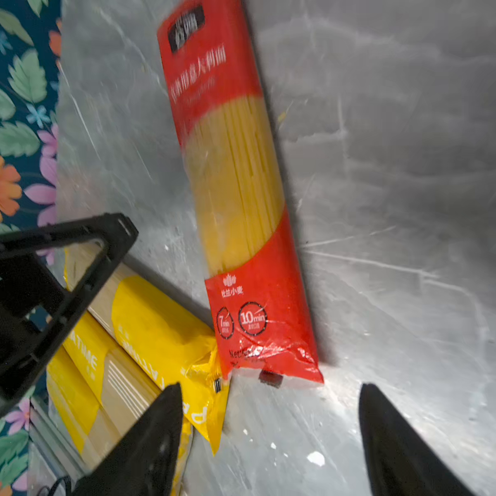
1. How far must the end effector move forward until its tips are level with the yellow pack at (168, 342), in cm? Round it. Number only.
11
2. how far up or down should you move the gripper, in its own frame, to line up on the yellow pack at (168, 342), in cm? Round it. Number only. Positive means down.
9
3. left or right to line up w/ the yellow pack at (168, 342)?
left
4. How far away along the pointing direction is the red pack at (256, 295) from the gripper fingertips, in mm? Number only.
86
